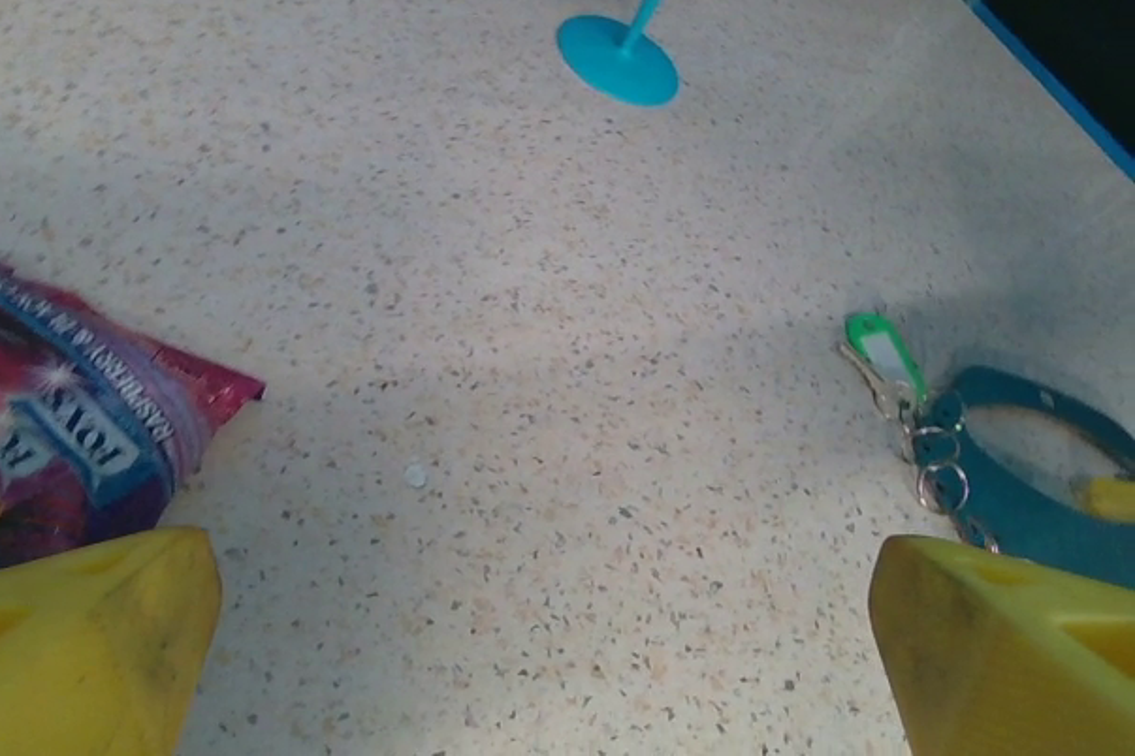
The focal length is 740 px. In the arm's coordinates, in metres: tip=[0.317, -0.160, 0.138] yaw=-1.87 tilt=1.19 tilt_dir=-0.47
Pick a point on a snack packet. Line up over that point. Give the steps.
Snack packet: pixel (44, 418)
Going straight down, the gripper lands at: (357, 729)
Gap right in the image ≈ -0.090 m
Gap up in the image ≈ 0.055 m
Image right, in the arm's axes = (cos(yaw), sin(yaw)) = (cos(-1.87), sin(-1.87)) = (-0.295, -0.956)
Image up, in the arm's axes = (-sin(yaw), cos(yaw)) = (0.956, -0.295)
Move = gap right × image right + gap up × image up = -0.090 × (-0.295, -0.956) + 0.055 × (0.956, -0.295) = (0.079, 0.070) m
Target = tip + move = (0.317, -0.160) + (0.079, 0.070) = (0.396, -0.090) m
Distance to move = √(0.079² + 0.070²) = 0.106 m
Lined up before the move (within 0.02 m)? 0.106 ≥ 0.02, so no
